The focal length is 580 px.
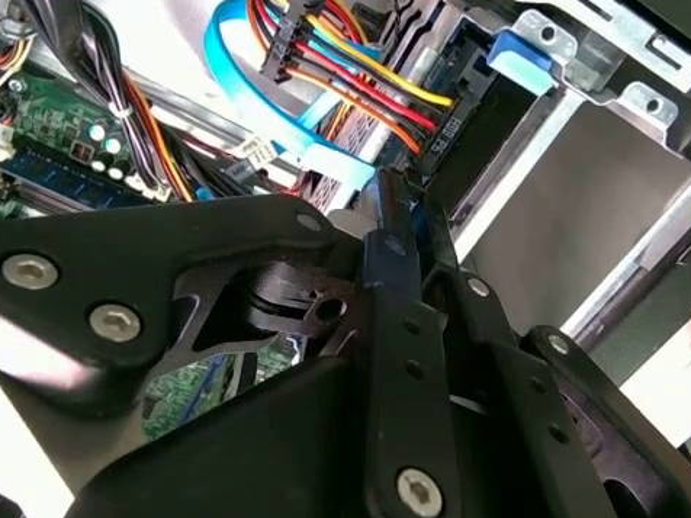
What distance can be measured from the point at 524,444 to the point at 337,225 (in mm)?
63

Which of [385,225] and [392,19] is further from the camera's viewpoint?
[392,19]

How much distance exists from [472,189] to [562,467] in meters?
0.104

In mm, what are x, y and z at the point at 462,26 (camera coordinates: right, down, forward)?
(32, -63, 153)

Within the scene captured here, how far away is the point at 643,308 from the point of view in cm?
16.2

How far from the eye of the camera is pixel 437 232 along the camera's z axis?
0.451 feet

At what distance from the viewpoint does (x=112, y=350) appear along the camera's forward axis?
0.221 feet

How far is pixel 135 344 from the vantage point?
0.228 ft

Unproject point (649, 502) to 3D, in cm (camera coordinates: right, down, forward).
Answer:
(5.0, 4.0, 9.3)

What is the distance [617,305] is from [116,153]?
245 millimetres

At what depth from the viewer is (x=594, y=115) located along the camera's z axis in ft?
0.809

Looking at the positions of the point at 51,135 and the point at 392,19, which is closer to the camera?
the point at 392,19

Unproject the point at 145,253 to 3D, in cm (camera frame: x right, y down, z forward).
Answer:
(-2.9, -0.1, 8.4)

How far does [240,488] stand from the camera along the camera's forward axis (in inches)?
2.54

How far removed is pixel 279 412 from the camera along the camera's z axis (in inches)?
3.02

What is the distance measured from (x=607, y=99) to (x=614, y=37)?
0.071ft

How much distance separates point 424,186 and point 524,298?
10.1 centimetres

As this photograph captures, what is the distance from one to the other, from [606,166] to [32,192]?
0.274m

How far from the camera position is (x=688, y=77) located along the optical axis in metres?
0.134

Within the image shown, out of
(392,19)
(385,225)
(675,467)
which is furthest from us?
(392,19)

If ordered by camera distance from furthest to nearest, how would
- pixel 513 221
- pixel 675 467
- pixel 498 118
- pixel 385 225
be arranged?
pixel 513 221 → pixel 498 118 → pixel 385 225 → pixel 675 467

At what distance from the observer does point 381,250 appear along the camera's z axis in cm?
11.4

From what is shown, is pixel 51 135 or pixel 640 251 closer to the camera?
pixel 640 251
